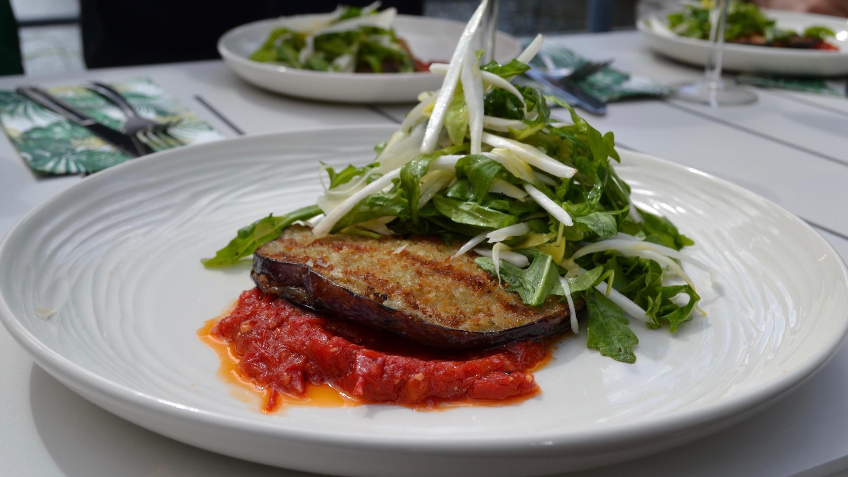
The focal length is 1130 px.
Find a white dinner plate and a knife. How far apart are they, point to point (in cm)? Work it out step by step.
White dinner plate: pixel (355, 84), depth ≈ 95.8 cm
Knife: pixel (87, 122), depth ≈ 89.8 cm
Difference in the image plane ≈ 21.4 cm
Depth difference = 95.8 − 89.8 = 6.0 cm
Straight-line distance = √(difference in the image plane² + depth difference²) = √(21.4² + 6.0²) = 22.2 cm
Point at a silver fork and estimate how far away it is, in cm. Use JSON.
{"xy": [138, 121], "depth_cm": 91.3}
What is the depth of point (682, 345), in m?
0.64
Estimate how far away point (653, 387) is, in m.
0.60
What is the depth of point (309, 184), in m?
0.80
